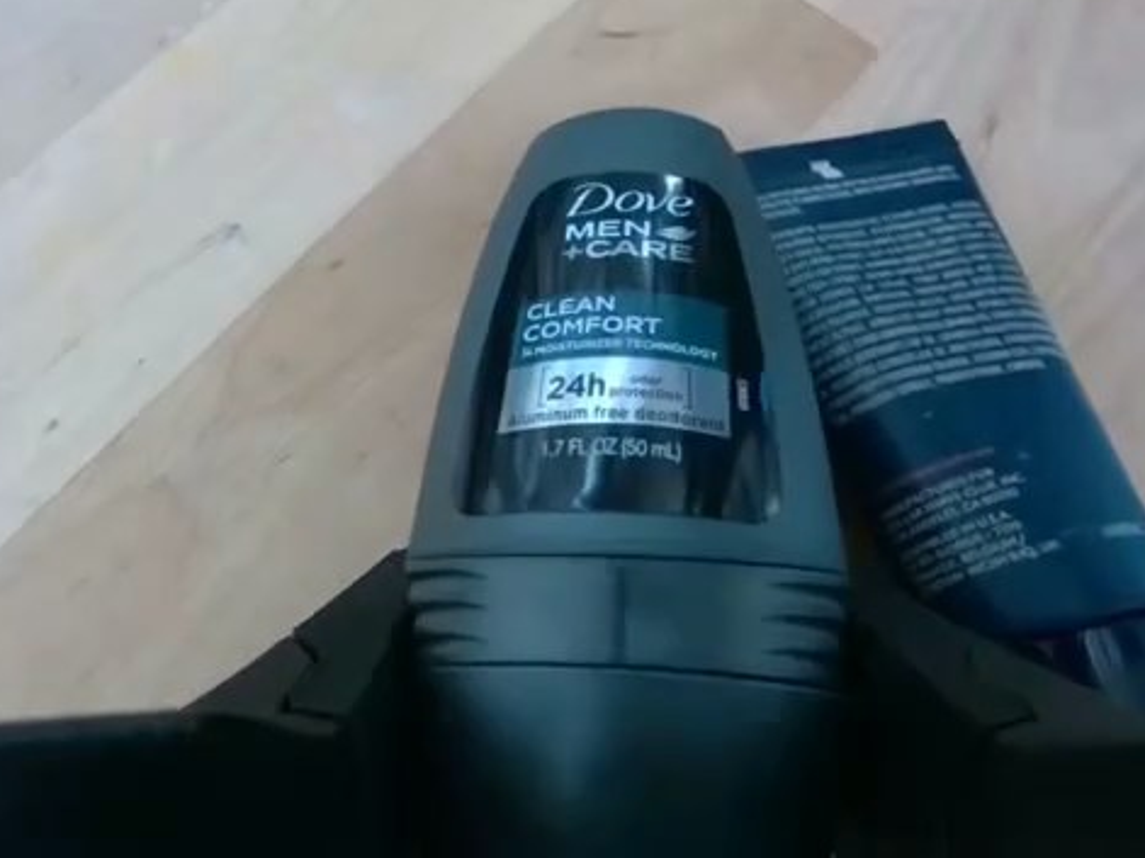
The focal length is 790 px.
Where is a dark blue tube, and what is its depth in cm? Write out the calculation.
Location: (973, 455)
Edges: (865, 508), (1083, 396)
Apparent span = sqrt((1083 - 865)^2 + (508 - 396)^2) = 245 px
Real span: about 3.0 cm
Depth = focal length * real span / apparent span = 790 * 3.0 / 245 = 9.7 cm
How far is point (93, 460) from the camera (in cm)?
11.0
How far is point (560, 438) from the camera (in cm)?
8.1
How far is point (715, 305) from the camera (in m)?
0.087
